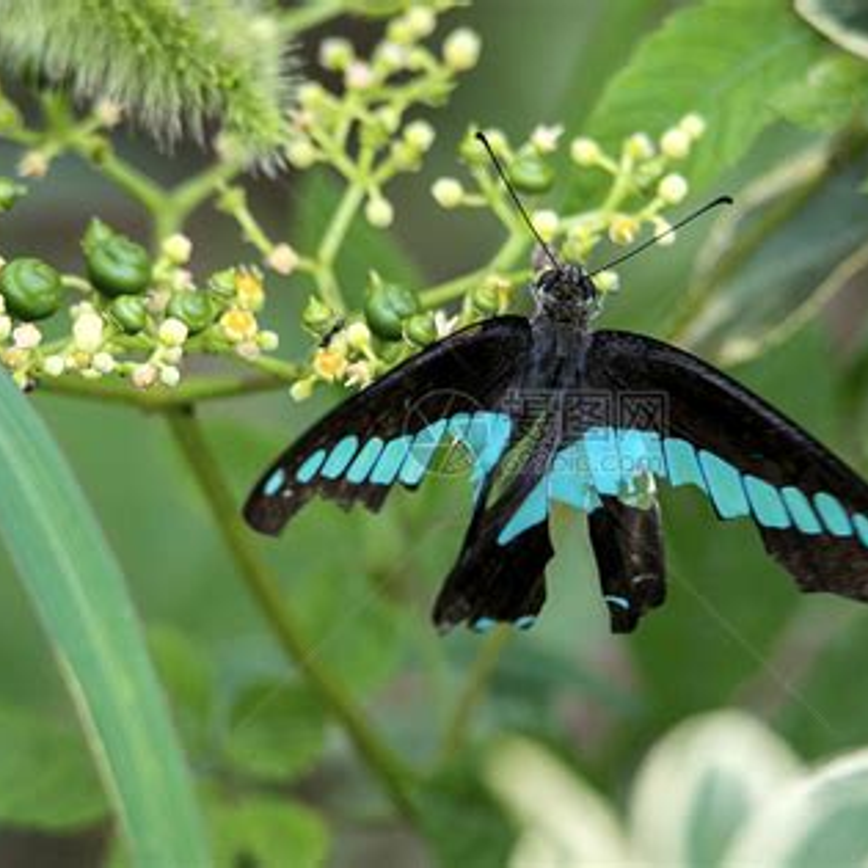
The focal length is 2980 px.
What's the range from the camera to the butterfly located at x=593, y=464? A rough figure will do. about 30 cm
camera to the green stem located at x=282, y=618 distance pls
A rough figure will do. about 33 cm
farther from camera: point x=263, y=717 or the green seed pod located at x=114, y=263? point x=263, y=717
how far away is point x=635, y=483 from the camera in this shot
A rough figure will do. about 30 cm
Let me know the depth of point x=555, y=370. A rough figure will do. about 30 cm
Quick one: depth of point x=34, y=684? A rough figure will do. about 46 cm
